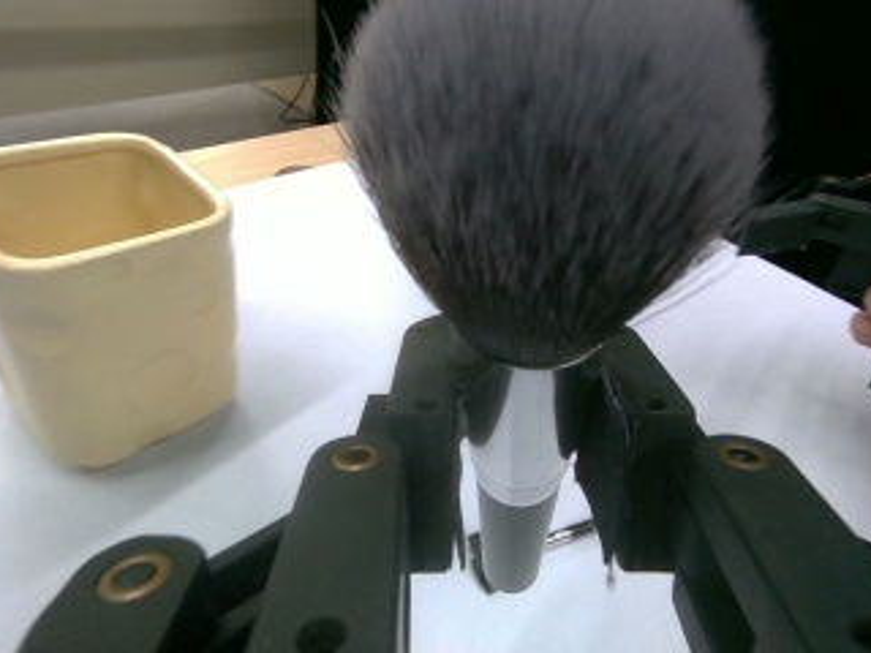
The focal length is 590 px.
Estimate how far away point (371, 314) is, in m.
0.360
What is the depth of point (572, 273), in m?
0.063
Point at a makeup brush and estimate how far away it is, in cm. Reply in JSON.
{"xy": [553, 121], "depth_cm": 5.7}
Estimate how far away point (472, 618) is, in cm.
23.4
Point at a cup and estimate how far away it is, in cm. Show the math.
Location: (85, 224)
Edges: (54, 142), (164, 435)
Size in pixels = √((164 − 54)² + (435 − 142)²) = 313 px
Actual size ≈ 12.6 cm
Depth = focal length × actual size / size in pixels = 590 × 12.6 / 313 = 23.8 cm
